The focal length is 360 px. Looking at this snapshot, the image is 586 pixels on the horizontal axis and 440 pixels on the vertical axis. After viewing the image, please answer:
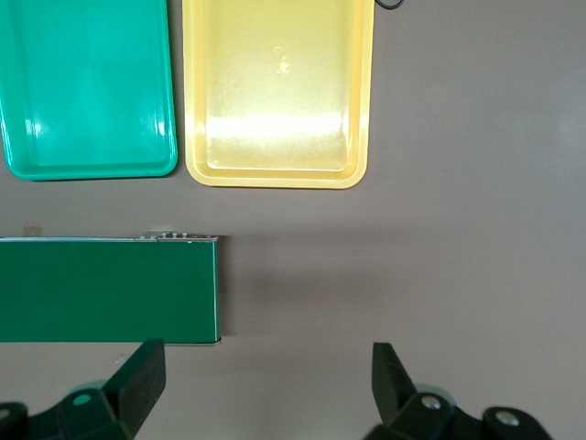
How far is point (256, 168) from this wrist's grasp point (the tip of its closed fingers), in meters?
0.408

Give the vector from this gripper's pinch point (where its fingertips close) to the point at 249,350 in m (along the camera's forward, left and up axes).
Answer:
(0.424, 0.065, -0.155)

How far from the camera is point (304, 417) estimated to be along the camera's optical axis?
0.607 m

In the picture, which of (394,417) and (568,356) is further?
(568,356)

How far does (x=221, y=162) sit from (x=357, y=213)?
0.737ft

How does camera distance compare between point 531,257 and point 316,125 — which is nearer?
point 316,125

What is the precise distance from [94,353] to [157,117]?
40.0 cm

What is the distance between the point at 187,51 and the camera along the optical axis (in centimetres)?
49.5

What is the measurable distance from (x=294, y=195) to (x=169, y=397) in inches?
15.87

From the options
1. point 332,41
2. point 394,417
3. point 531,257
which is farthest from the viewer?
point 531,257

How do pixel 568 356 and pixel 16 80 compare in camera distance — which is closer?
pixel 16 80

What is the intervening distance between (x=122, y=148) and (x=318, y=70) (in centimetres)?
31.9

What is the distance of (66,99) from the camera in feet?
1.731

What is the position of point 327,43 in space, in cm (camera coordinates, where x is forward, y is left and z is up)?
(51.8, -4.7, 26.1)

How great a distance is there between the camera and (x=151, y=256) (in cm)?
49.5

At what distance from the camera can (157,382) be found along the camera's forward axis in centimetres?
14.2

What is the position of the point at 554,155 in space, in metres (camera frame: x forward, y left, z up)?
(0.546, -0.403, 0.103)

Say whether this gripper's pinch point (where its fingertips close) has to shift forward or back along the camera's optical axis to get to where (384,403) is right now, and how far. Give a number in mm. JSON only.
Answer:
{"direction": "back", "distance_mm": 36}

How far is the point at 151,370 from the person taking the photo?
5.36 inches

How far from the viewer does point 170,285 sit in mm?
503

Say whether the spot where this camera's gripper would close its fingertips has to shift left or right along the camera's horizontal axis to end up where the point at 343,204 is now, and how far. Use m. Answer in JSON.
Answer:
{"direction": "right", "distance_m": 0.086}

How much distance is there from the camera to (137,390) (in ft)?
0.406

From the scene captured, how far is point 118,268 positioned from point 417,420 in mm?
489

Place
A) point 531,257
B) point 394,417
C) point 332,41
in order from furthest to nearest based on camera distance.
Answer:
point 531,257, point 332,41, point 394,417

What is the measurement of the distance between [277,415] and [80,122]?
1.878 feet

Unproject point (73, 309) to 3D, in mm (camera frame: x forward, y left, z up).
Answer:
(501, 316, -125)

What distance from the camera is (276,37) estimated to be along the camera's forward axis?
20.31 inches
